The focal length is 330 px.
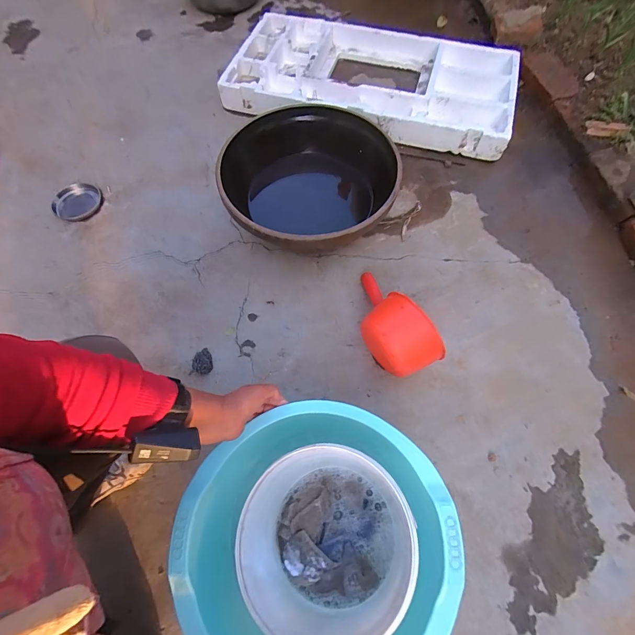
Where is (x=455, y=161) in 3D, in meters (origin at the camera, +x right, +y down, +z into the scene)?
(0.434, -0.490, 1.051)

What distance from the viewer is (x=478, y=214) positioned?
963mm

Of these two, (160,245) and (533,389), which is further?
(160,245)

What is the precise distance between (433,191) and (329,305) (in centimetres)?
50.3

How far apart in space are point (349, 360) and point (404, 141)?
0.747 m

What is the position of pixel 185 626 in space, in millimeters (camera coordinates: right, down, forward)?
(-171, 401, 432)

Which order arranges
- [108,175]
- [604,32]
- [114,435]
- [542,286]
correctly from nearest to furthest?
[114,435], [542,286], [108,175], [604,32]

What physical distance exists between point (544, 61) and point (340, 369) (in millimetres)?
1327

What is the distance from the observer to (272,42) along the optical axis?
1256 millimetres

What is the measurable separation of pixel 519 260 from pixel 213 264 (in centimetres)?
82.7

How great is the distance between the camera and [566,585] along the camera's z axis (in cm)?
60.5

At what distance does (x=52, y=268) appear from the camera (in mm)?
908

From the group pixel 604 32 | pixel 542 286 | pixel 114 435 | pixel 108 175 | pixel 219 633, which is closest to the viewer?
pixel 114 435

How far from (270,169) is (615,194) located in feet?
3.308

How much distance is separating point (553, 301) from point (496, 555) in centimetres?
59.3

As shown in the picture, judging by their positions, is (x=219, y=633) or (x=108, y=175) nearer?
(x=219, y=633)

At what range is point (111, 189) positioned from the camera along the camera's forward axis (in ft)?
3.401

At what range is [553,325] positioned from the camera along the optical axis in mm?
811

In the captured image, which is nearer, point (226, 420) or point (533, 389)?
point (226, 420)

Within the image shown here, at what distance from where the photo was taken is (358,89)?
109.4 cm

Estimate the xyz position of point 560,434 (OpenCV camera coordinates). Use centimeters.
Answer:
(52.0, 24.9, 71.2)

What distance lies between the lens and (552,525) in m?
0.645

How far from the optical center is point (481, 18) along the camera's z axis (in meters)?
1.414
